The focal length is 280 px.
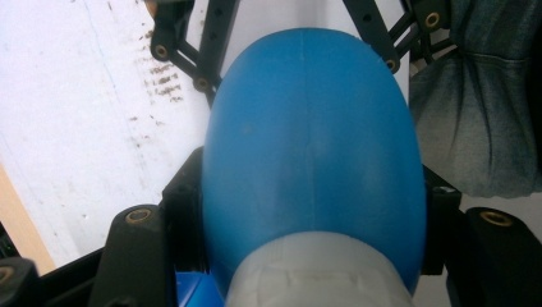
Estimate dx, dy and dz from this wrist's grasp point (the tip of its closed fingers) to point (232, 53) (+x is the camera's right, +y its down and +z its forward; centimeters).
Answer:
(-4.8, -10.6, 15.7)

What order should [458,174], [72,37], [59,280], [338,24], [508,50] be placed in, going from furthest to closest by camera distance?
1. [458,174]
2. [508,50]
3. [72,37]
4. [338,24]
5. [59,280]

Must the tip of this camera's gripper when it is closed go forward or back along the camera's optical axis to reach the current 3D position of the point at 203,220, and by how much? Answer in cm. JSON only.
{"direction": "back", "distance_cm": 3.8}

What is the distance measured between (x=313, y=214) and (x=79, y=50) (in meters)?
0.34

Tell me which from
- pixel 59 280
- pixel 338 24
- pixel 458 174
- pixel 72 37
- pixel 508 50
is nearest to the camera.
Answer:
pixel 59 280

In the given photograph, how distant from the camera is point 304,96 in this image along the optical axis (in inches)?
2.65

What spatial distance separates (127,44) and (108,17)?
0.097 ft

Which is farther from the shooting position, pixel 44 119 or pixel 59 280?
pixel 44 119

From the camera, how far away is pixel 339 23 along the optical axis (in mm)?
247

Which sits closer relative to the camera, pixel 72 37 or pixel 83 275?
pixel 83 275

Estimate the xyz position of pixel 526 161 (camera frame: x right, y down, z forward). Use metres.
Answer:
(0.329, 0.010, 0.356)

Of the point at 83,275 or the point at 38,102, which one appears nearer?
the point at 83,275

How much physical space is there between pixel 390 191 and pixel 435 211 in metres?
0.02

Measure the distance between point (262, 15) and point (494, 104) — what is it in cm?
31.4

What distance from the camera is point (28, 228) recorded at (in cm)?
40.4

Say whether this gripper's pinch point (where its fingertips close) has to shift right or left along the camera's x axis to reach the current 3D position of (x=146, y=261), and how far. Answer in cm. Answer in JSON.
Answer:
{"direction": "left", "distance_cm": 3.5}

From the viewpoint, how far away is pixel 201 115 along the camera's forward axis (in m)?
0.30

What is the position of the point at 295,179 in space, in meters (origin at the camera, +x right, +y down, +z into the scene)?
(0.006, 0.006, 0.065)

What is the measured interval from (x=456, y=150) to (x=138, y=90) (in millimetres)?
411

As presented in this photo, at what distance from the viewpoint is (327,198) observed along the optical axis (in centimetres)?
6.4

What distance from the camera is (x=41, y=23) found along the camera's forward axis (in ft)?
0.94

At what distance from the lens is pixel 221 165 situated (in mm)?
70

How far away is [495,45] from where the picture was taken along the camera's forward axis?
13.33 inches

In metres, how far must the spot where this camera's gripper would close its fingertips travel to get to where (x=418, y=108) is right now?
0.37

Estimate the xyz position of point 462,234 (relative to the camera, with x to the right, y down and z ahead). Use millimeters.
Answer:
(48, 20, 69)

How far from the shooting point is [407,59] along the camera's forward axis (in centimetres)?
25.0

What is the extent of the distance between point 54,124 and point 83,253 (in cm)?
19.9
